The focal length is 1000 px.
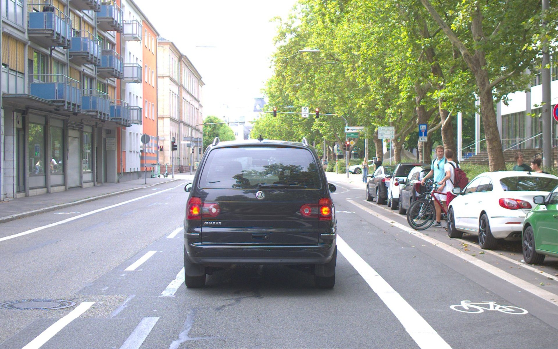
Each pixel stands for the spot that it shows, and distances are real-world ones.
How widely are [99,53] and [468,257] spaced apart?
3436 centimetres

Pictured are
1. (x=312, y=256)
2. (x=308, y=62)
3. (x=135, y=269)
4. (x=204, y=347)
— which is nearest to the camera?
(x=204, y=347)

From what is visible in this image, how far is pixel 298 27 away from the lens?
70.5 meters

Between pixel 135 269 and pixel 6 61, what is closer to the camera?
pixel 135 269

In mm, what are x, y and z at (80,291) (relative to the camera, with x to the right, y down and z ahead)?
(-2228, 1352, 11284)

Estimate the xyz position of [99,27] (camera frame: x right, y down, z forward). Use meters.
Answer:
(-9.69, -7.76, 54.37)

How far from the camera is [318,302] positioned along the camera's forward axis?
10.7 meters

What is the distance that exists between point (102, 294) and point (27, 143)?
28.2 meters

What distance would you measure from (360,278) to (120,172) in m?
51.6

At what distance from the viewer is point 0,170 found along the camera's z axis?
34070mm

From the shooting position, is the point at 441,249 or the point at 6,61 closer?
the point at 441,249

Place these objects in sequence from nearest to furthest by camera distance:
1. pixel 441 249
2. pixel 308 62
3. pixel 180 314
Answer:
1. pixel 180 314
2. pixel 441 249
3. pixel 308 62

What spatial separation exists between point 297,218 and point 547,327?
2785 millimetres

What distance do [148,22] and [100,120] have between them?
838 inches

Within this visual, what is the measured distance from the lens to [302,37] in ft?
231

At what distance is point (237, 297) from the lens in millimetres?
10916

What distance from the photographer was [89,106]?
43002 mm

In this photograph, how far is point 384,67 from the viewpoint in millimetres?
56130

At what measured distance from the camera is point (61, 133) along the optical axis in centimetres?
4729

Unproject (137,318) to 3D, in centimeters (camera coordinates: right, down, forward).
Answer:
(-132, 139, 944)

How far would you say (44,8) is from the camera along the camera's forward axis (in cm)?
4177

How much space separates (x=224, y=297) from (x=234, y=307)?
72cm

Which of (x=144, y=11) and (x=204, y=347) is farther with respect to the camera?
(x=144, y=11)
